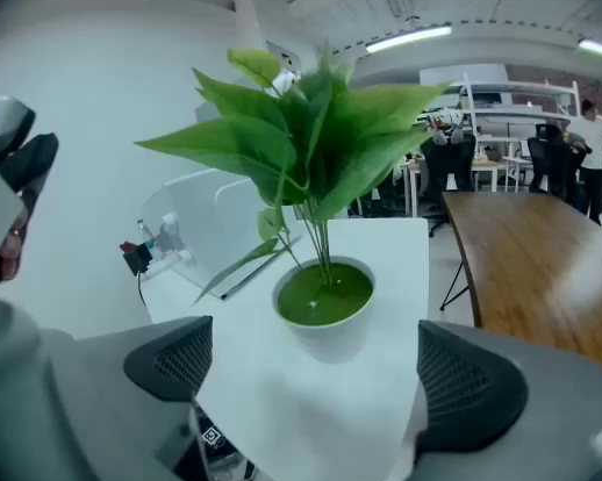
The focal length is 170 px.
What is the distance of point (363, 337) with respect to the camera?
21.2cm

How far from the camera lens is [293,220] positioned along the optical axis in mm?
504

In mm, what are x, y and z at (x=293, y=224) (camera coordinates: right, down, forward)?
(-22, -45, 505)

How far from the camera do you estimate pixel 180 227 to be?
0.266 m

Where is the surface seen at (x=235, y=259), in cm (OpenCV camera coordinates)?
(-13.6, 4.0, 35.5)

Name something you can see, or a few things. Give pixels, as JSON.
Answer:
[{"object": "potted plant", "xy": [325, 298]}, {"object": "white rectangular table", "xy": [286, 430]}]

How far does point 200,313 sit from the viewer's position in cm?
33.2

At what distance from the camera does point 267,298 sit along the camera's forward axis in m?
0.333

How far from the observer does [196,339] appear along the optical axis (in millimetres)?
67

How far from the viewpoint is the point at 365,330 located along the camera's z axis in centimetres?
22.0

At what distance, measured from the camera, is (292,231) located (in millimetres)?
505
